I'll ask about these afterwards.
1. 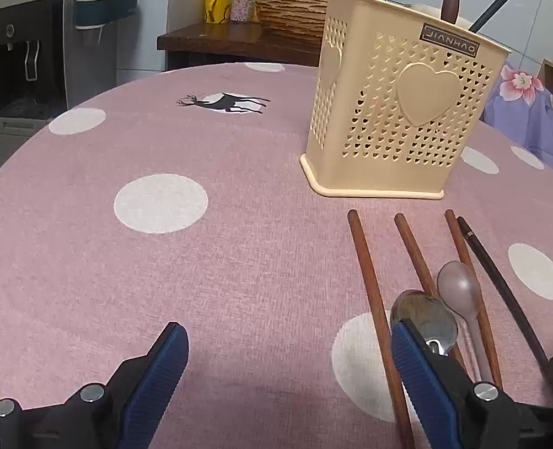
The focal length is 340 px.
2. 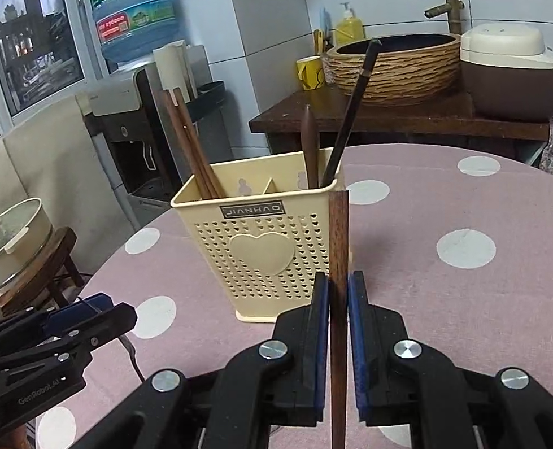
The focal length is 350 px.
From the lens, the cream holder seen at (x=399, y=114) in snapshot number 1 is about 23 cm away.
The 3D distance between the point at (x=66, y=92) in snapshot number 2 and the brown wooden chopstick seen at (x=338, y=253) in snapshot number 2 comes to 123 cm.
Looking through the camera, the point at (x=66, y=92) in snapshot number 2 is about 98 cm away.
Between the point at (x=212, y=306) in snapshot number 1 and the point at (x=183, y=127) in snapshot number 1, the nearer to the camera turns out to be the point at (x=212, y=306) in snapshot number 1.
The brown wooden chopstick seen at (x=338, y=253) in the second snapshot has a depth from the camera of 12 cm.
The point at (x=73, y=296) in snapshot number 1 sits 16 cm from the camera.
